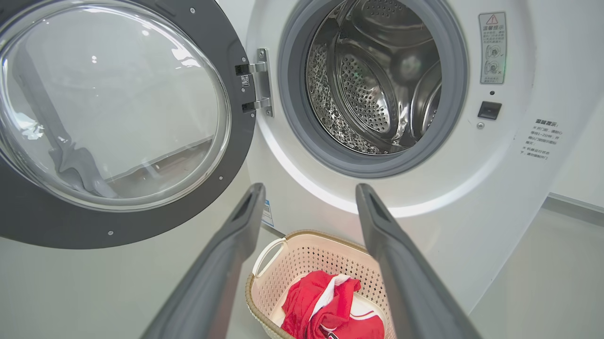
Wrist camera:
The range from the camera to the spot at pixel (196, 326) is 2.0 inches.
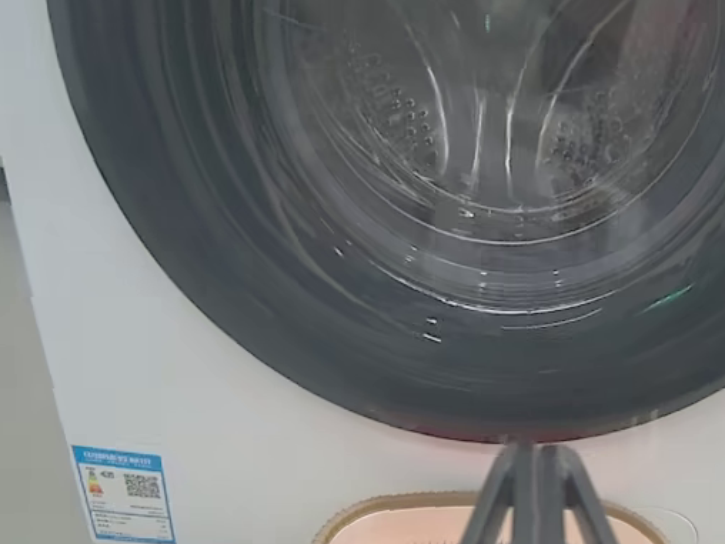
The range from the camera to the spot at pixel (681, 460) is 18.8 inches.
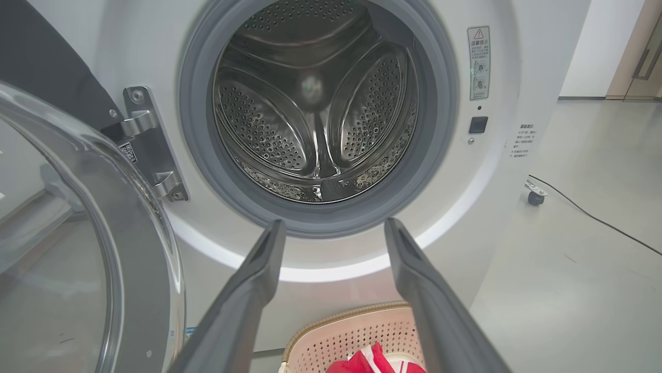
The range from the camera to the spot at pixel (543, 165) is 47.8 inches.
